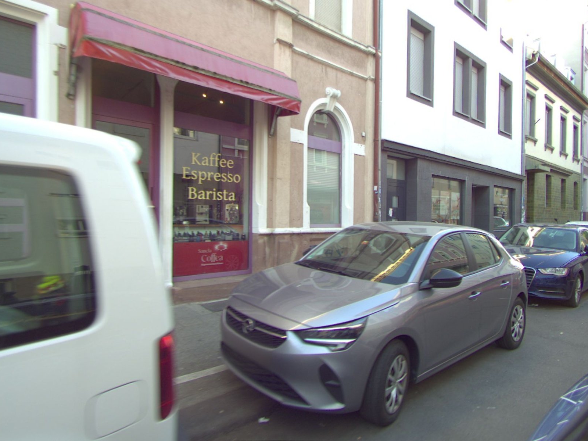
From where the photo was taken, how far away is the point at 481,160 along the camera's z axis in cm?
1280

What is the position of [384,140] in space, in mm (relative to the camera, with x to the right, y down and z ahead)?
(2186, -1852, 8865)

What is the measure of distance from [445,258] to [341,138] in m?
4.76

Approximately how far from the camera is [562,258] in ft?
21.9

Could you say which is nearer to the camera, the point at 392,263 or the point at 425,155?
the point at 392,263

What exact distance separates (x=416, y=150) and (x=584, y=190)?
1954 centimetres

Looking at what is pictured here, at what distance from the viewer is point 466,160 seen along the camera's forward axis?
11.8m

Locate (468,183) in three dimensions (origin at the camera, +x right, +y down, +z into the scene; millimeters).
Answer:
(5691, -1181, 12165)

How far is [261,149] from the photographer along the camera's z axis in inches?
261

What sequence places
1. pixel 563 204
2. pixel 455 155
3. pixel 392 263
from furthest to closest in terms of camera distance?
pixel 563 204
pixel 455 155
pixel 392 263

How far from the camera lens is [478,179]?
1260cm

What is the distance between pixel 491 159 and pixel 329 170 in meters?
8.32

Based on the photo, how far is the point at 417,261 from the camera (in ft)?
16.9

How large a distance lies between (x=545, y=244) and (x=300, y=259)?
5950 millimetres

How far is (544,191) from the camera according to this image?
17612mm

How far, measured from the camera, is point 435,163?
10696 mm

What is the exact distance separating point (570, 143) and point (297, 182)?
20662 millimetres

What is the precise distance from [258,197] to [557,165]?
1819 centimetres

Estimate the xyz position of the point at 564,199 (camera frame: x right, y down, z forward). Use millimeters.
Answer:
(14400, -1104, 20035)

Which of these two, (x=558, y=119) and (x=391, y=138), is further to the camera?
(x=558, y=119)

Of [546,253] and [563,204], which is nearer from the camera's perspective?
[546,253]

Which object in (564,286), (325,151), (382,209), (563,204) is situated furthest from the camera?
(563,204)

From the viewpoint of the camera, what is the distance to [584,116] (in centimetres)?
2281
